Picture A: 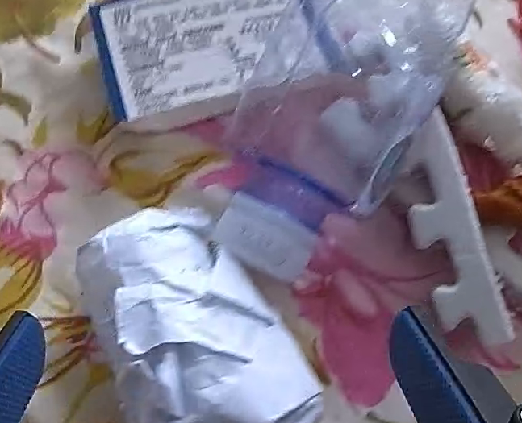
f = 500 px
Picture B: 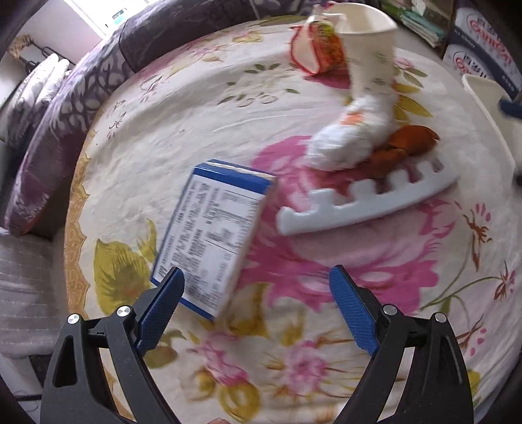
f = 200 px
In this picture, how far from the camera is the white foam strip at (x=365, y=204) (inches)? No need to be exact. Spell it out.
Four inches
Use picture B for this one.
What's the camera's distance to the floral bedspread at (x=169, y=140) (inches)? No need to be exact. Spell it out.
Seven inches
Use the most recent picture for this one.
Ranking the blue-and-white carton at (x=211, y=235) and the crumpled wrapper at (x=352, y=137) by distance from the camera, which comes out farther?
The blue-and-white carton
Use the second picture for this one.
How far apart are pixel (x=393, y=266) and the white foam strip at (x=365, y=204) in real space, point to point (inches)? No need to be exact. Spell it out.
Two inches
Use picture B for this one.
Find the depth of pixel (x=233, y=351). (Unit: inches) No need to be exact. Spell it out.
Five inches
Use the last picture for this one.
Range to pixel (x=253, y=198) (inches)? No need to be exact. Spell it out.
Five inches
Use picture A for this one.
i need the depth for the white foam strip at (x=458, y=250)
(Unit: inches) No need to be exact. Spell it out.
Seven inches
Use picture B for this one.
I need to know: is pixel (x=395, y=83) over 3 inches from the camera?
Yes
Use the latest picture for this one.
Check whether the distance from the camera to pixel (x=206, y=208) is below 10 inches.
Yes
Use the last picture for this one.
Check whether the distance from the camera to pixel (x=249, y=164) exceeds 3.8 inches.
Yes
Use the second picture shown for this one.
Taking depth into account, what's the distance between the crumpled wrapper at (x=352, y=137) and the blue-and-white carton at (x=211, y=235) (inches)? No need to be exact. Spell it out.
Four inches
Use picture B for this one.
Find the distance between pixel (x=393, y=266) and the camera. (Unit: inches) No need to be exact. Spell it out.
Four inches
